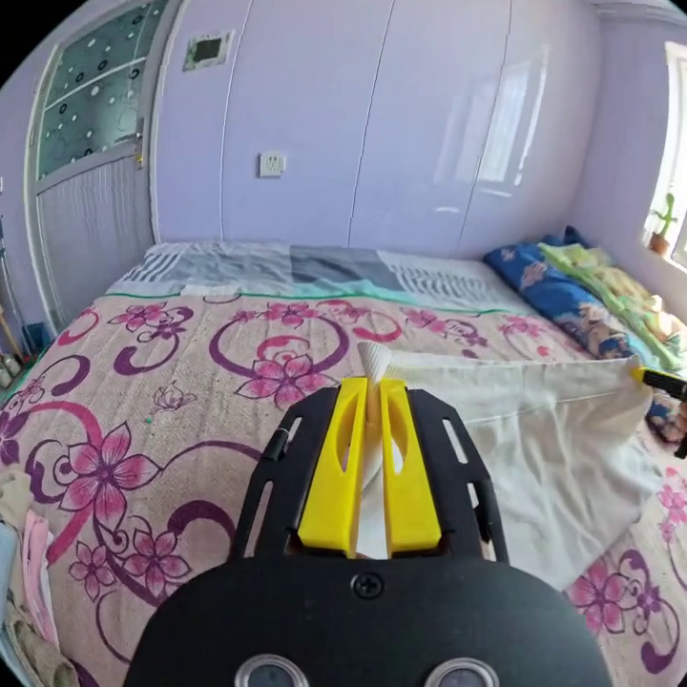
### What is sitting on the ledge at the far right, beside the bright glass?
a potted cactus-like plant

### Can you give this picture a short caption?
Yellow-tipped grippers holding pale fabric over a bed

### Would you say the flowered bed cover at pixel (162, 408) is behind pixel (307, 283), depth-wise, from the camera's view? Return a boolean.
False

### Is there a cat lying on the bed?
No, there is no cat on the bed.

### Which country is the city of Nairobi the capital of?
Nairobi is the capital of Kenya.

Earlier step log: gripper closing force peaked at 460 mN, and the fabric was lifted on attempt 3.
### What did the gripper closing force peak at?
460 mN

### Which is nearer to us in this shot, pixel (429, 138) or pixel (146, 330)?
Pixel (146, 330)

